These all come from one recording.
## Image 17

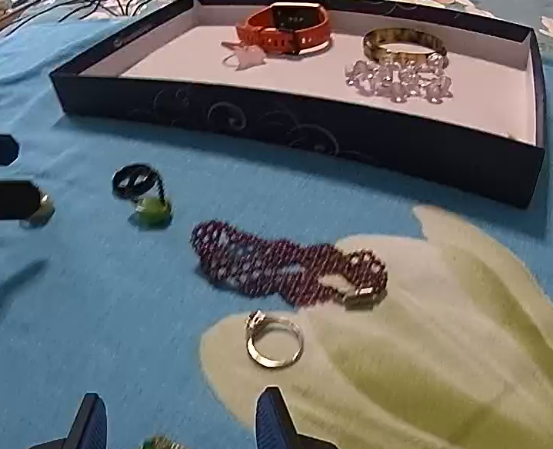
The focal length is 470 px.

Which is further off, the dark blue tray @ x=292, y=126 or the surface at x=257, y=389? The dark blue tray @ x=292, y=126.
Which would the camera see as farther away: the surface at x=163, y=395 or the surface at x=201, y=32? The surface at x=201, y=32.
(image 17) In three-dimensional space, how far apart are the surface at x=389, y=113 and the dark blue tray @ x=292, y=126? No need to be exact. About 5 centimetres.
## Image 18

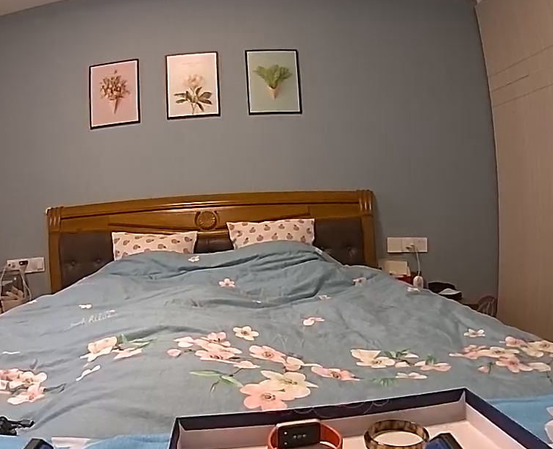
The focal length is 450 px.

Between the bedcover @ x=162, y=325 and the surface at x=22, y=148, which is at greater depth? The surface at x=22, y=148.
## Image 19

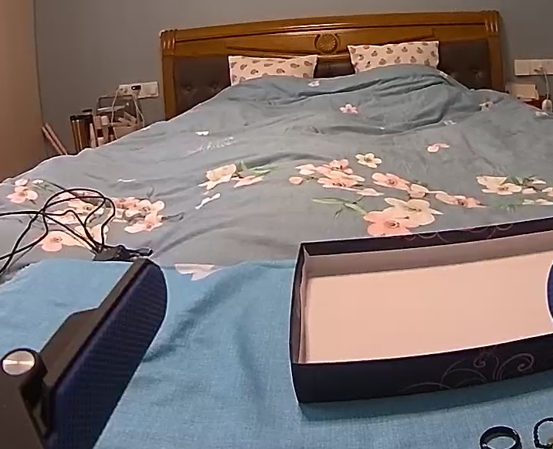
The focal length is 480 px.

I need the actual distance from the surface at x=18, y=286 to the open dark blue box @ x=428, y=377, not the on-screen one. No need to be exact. About 40 centimetres.
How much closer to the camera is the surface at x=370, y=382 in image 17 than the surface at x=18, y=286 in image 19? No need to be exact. 30 centimetres.
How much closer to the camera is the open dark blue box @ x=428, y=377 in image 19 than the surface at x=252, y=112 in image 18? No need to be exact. 222 centimetres.
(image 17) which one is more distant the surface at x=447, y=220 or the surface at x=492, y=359 The surface at x=447, y=220.
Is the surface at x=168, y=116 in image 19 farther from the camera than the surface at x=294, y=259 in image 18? Yes.
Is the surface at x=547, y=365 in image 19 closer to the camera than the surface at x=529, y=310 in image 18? Yes.
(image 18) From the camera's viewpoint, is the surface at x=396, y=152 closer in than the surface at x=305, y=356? No.
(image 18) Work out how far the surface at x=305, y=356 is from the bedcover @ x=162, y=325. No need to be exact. About 34 centimetres.
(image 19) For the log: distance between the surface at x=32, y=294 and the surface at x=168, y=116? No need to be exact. About 220 centimetres.
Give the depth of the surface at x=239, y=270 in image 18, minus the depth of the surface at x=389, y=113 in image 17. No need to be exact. 181 centimetres.
